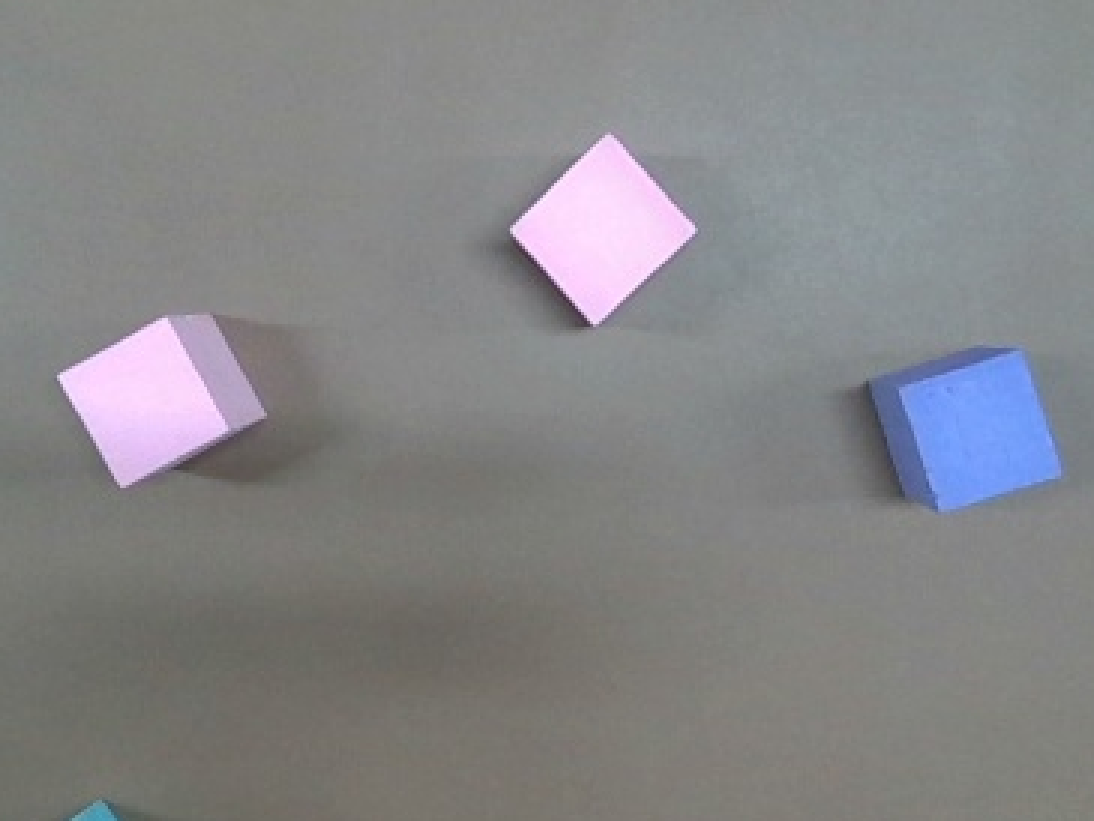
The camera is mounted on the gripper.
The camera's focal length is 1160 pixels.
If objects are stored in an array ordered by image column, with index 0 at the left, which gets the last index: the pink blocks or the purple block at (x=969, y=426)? The purple block
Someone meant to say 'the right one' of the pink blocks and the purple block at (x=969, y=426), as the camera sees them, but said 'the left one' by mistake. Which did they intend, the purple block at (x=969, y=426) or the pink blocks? The purple block
